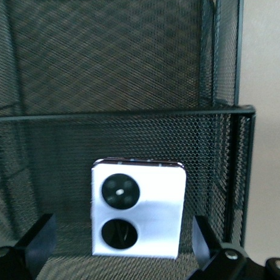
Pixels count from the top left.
[request] What side-to-side motion aligns the claw with the lilac phone near (138, 209)?
[reply] 0.3 inches to the right
[request] How much distance separates the camera from the lilac phone near (138, 209)?
[reply] about 7.6 inches
